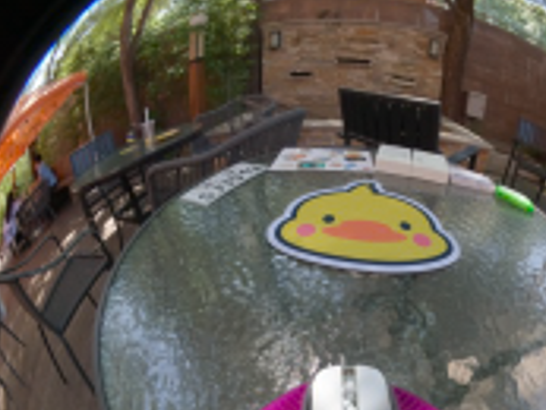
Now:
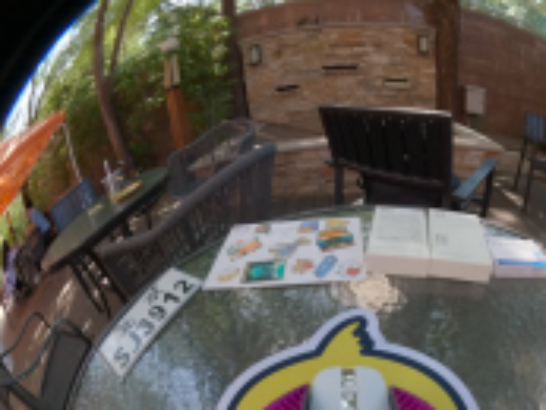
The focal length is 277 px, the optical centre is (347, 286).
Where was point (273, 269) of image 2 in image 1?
[316, 164]
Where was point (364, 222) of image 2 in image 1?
[372, 152]
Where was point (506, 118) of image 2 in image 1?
[504, 125]
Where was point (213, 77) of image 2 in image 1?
[234, 55]
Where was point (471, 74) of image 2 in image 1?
[476, 80]
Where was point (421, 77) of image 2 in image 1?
[427, 78]
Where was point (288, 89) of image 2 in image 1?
[302, 75]
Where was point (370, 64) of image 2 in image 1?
[381, 61]
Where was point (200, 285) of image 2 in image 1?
[265, 168]
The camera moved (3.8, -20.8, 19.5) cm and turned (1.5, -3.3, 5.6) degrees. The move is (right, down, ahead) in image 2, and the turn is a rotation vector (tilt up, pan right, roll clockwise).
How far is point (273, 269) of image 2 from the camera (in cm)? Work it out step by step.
Match in image 1: (316, 164)
Lens distortion: too large to triangulate
Depth ≈ 34.1 cm
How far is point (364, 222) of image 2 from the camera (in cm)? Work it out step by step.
Match in image 1: (372, 152)
Lens distortion: too large to triangulate
Depth ≈ 41.4 cm
